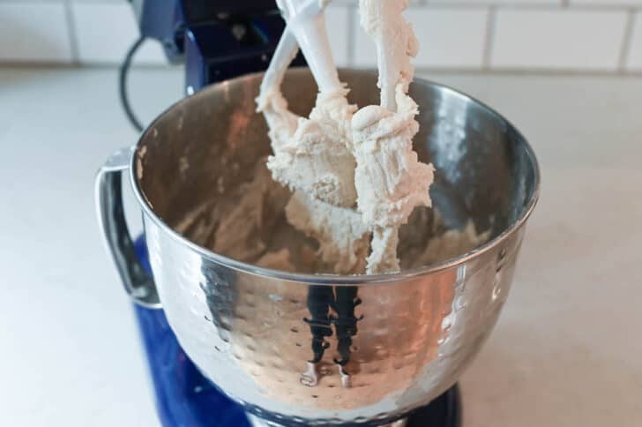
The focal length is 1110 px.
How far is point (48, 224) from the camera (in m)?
0.830
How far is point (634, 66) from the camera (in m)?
1.044
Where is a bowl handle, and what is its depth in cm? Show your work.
Position in the image: (120, 230)
Endpoints: (106, 161), (139, 304)
Size in the image = √((139 − 106)² + (304 − 161)²) = 147 px
Real size ≈ 9.3 cm
Distance = focal length × real size ÷ size in the image = 1110 × 9.3 ÷ 147 = 70.2 cm
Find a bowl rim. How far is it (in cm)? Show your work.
Position in the image: (337, 279)
Endpoints: (136, 194), (531, 212)
Size in the image = √((531 − 136)² + (212 − 194)²) = 395 px
Real size ≈ 20.1 cm
Distance = focal length × real size ÷ size in the image = 1110 × 20.1 ÷ 395 = 56.5 cm
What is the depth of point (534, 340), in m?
0.731
